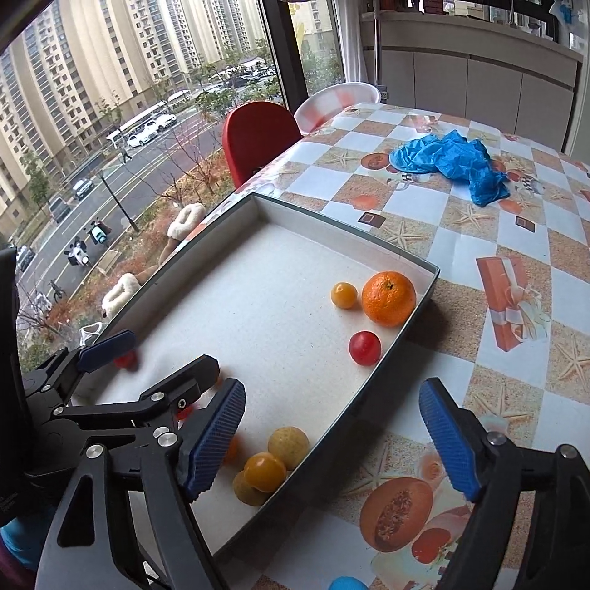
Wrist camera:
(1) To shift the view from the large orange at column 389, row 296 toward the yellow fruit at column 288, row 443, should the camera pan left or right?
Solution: left
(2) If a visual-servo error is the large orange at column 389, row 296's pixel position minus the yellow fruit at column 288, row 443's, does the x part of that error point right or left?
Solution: right
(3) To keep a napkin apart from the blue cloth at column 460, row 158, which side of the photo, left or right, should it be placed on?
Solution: left
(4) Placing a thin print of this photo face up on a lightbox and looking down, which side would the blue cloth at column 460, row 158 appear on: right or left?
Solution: right
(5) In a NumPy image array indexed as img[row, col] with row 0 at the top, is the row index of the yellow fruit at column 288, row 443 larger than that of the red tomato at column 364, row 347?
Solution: yes
